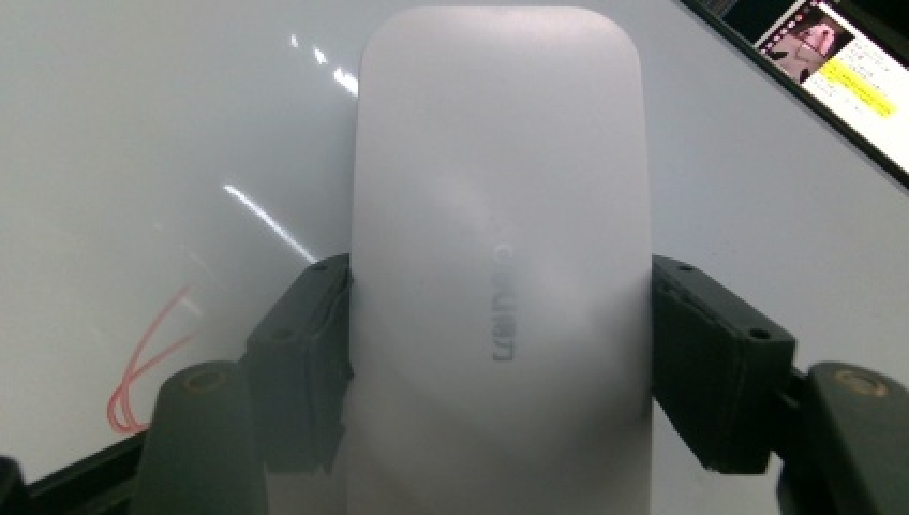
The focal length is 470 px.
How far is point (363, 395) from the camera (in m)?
0.09
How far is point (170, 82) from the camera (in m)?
0.12
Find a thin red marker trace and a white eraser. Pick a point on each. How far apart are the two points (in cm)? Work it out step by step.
Thin red marker trace: pixel (121, 419), depth ≈ 11.7 cm
White eraser: pixel (500, 398), depth ≈ 8.7 cm
Gap across the image ≈ 9.4 cm
Depth gap = 11.7 - 8.7 = 3.0 cm
Total distance = sqrt(gap across the image^2 + depth gap^2) = sqrt(9.4^2 + 3.0^2) = 9.9 cm
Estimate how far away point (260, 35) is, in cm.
12.6
